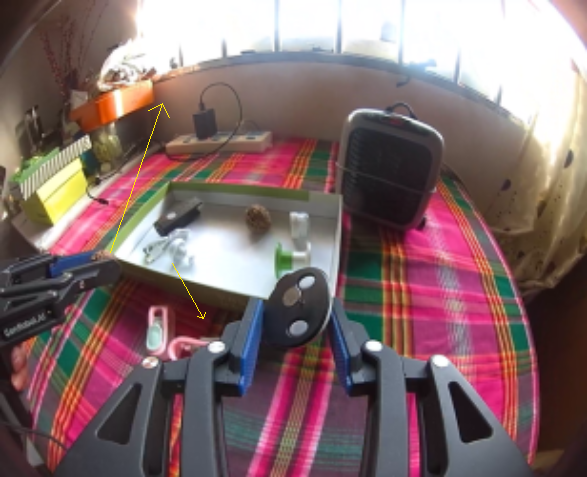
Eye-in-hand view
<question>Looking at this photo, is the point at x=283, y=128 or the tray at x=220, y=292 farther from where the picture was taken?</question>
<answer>The point at x=283, y=128.</answer>
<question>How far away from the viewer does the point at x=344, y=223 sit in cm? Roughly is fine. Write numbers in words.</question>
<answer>Twenty-seven centimetres.</answer>
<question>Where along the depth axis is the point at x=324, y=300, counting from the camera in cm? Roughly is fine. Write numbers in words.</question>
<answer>Ten centimetres.</answer>
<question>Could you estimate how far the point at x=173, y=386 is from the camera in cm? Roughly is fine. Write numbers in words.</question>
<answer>Six centimetres.</answer>
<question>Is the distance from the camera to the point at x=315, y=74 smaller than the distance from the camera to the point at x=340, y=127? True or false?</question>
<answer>True.</answer>
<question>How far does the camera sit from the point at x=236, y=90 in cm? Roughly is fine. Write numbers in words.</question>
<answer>Forty-five centimetres.</answer>
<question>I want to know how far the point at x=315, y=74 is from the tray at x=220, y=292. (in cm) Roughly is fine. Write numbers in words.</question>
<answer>Forty-eight centimetres.</answer>
